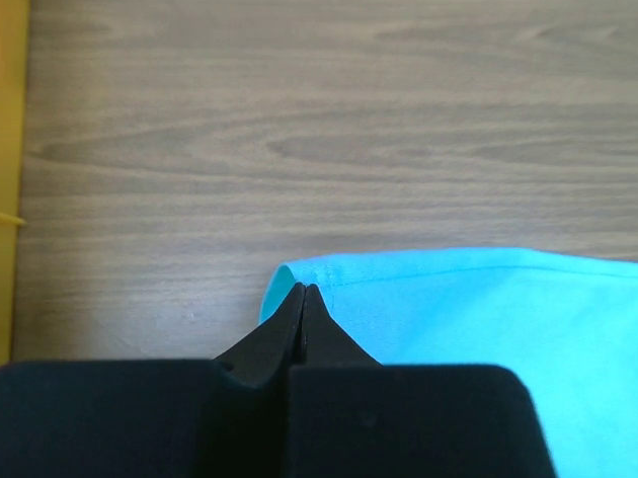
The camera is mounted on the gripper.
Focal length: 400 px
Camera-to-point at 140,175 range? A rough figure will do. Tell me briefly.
Around 0.21 m.

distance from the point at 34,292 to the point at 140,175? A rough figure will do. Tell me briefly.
Roughly 0.08 m in a straight line.

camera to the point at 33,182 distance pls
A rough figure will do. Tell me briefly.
About 0.20 m.

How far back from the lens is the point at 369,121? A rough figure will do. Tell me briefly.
0.22 m from the camera.

